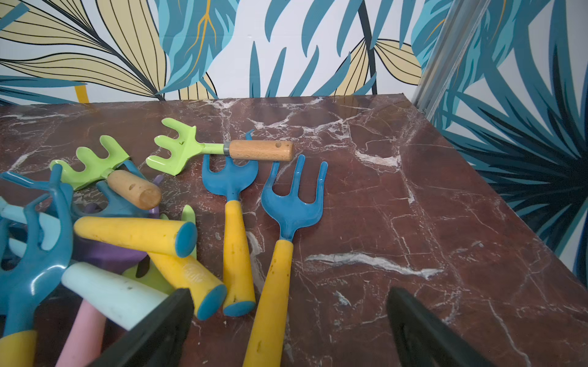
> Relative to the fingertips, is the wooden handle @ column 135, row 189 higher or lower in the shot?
higher
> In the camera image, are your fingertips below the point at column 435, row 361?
no
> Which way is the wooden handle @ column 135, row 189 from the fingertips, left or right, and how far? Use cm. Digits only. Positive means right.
-14.0
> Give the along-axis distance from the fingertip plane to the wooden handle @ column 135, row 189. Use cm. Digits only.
10.1
